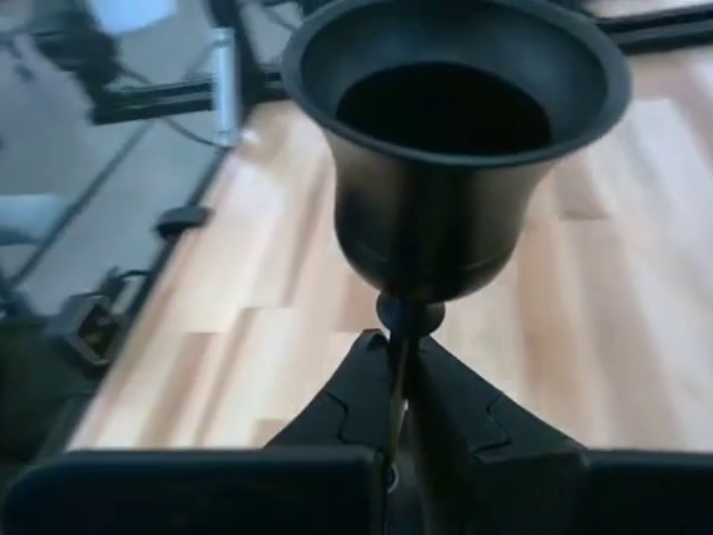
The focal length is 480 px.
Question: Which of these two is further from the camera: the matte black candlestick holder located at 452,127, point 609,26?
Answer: point 609,26

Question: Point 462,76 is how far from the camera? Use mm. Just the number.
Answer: 86

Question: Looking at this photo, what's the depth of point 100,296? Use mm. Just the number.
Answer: 375

